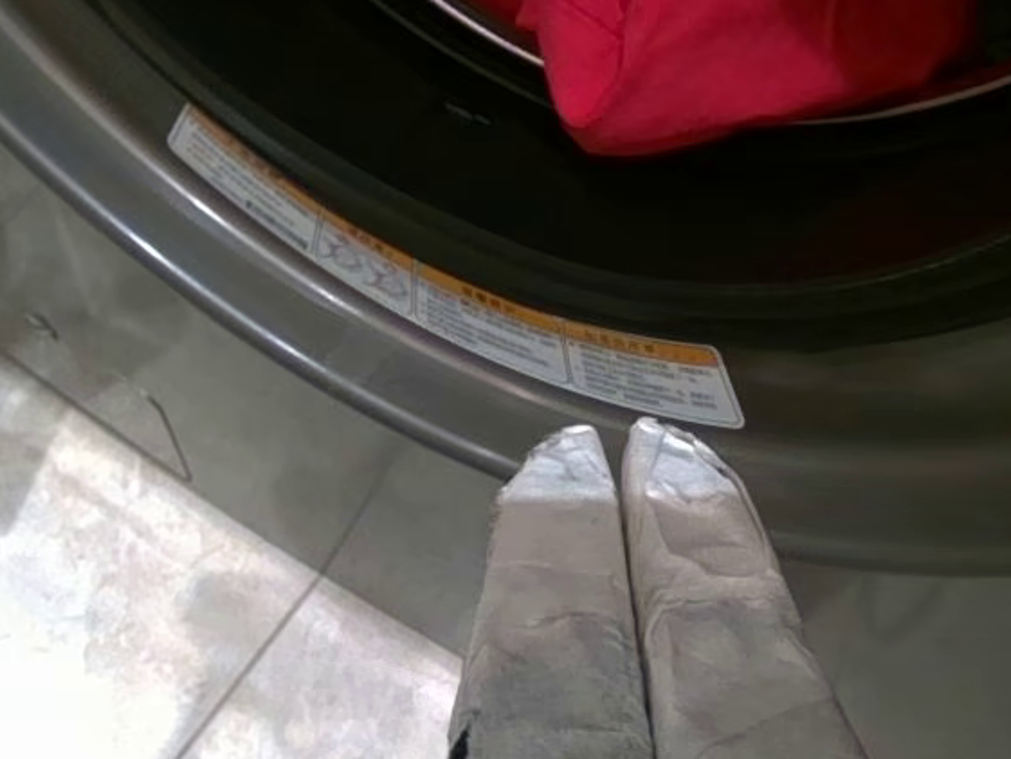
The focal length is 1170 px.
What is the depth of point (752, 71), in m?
0.365
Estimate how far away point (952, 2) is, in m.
0.389
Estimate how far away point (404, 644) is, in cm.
73.3
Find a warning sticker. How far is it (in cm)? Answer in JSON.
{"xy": [647, 374], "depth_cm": 41.4}
